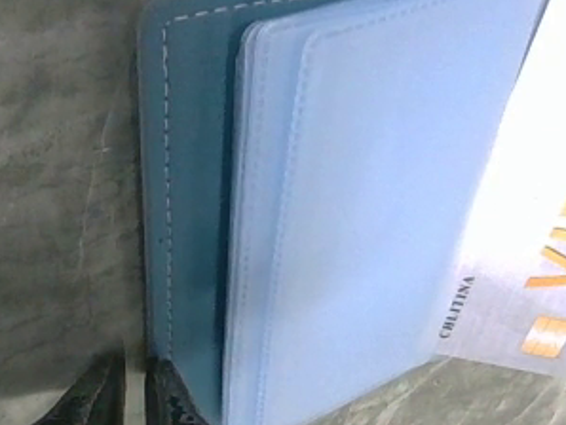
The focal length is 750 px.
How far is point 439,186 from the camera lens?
14.2 centimetres

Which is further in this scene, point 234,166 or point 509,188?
point 509,188

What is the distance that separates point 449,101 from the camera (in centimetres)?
13.1

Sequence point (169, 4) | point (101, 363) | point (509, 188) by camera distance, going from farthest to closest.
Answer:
1. point (509, 188)
2. point (101, 363)
3. point (169, 4)

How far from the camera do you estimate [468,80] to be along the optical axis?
132mm

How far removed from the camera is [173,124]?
0.12m

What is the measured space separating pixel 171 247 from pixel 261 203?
0.02 m

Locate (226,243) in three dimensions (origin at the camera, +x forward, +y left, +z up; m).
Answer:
(0.131, 0.010, -0.006)

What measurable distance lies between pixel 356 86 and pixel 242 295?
40mm

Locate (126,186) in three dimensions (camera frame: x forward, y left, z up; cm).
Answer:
(12.5, 2.7, 0.4)

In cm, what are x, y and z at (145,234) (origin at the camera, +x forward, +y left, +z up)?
(13.0, 2.4, -0.4)

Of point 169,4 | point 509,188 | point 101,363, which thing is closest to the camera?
point 169,4

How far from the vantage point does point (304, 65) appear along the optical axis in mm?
109

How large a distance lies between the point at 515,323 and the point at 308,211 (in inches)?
2.75

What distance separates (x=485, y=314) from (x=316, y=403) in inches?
1.65

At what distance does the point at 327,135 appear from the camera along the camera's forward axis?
118 millimetres

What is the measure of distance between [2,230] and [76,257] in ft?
0.05

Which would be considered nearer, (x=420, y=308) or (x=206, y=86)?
(x=206, y=86)

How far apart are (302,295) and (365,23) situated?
0.164 ft

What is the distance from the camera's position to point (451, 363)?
20.6 centimetres

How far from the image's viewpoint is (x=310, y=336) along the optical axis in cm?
14.6

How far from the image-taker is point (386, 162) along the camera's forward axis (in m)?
0.13

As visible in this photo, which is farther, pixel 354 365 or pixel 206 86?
pixel 354 365
